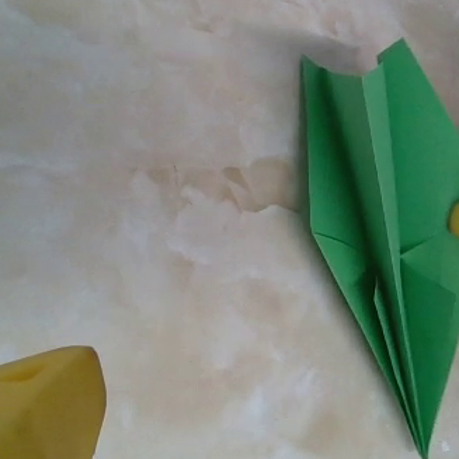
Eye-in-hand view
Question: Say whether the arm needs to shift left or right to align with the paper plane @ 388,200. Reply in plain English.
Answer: Relative to my fingers, the paper plane @ 388,200 is on my right.

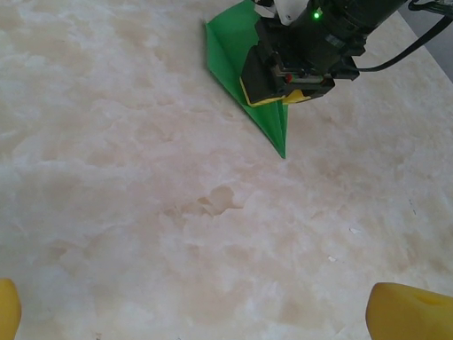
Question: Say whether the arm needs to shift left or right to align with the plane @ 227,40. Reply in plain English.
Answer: Relative to my fingers, the plane @ 227,40 is on my right.

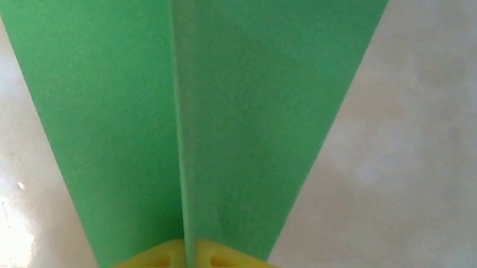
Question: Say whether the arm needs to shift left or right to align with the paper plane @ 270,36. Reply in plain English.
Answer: Relative to my fingers, the paper plane @ 270,36 is on my right.

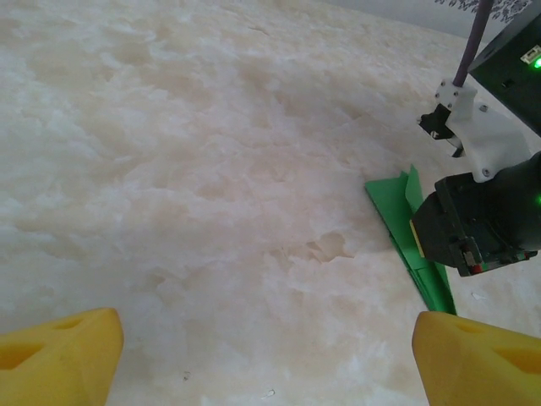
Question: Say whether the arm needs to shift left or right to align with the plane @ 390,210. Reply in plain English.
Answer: Relative to my fingers, the plane @ 390,210 is on my right.

